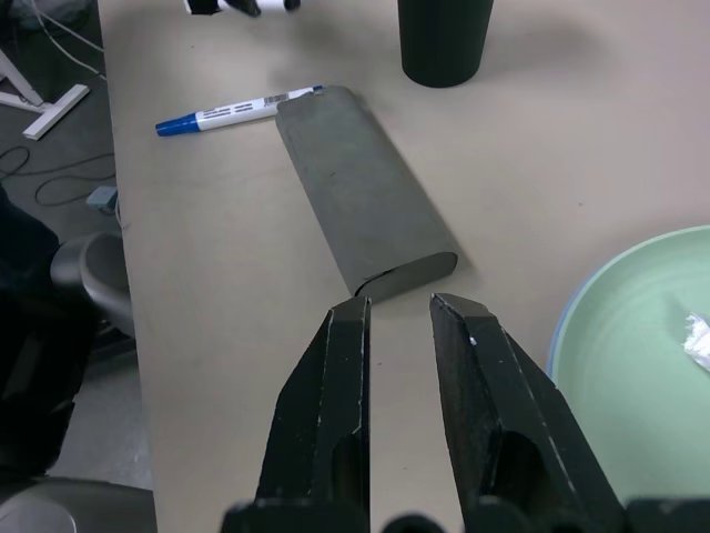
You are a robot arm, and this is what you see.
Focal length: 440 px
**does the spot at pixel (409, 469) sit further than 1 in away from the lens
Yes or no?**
yes

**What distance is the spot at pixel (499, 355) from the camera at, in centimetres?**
approx. 5.9 cm

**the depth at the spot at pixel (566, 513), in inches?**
approx. 1.7 in

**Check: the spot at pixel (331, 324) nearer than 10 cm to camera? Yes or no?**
yes

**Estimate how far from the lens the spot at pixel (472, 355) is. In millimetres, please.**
approx. 60 mm

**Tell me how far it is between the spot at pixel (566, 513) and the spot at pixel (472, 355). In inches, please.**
approx. 0.9 in

